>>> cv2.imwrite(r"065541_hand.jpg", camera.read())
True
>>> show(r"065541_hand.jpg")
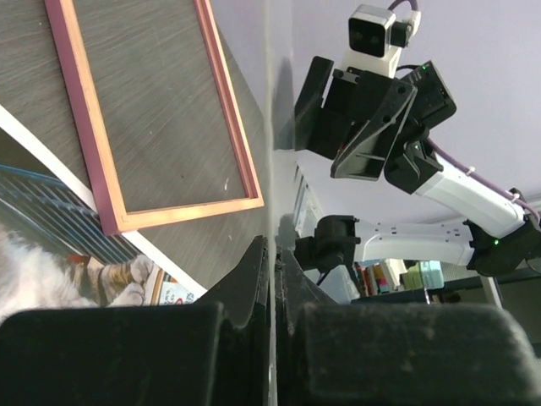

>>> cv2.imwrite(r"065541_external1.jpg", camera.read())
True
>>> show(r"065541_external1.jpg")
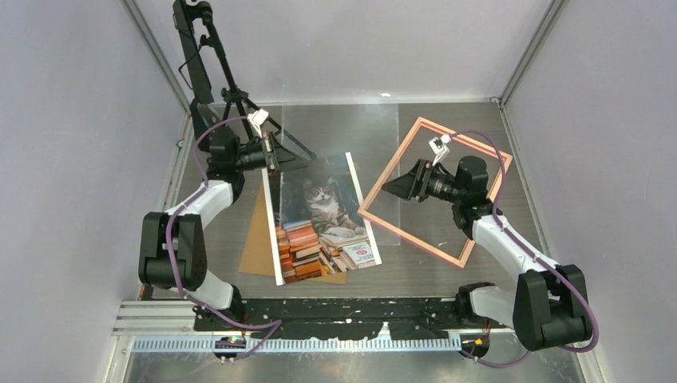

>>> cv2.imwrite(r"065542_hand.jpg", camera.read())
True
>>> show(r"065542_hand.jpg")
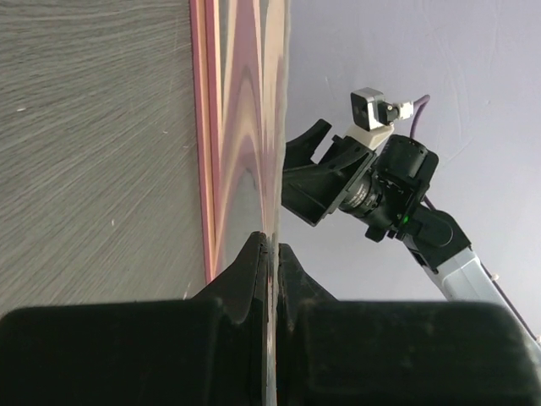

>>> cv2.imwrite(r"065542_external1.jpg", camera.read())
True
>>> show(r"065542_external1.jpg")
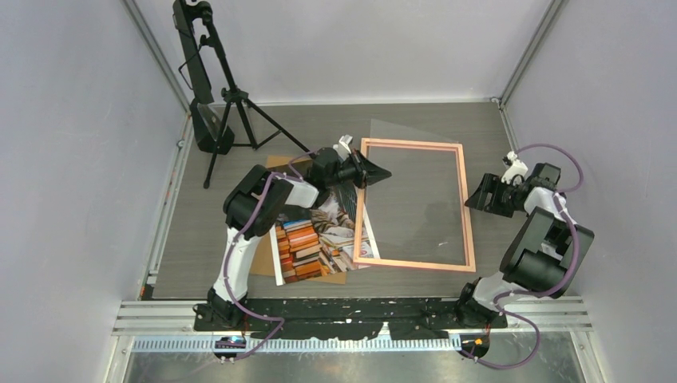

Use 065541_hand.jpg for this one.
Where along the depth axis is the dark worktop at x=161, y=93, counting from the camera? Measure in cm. 50.5 centimeters
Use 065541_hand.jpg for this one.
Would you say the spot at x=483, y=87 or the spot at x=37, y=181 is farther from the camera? The spot at x=483, y=87
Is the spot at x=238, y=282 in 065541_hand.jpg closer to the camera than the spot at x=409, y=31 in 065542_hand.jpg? Yes
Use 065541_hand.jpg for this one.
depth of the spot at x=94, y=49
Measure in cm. 41.3 centimeters
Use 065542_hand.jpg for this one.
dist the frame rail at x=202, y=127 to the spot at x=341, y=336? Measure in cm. 35.3 centimeters
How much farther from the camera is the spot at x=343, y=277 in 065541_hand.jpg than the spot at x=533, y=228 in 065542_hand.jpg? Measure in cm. 38.7 centimeters
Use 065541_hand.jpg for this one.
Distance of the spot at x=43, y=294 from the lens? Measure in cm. 28.7 centimeters
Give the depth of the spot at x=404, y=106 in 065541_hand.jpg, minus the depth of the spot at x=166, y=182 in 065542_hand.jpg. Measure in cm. 4.9 centimeters
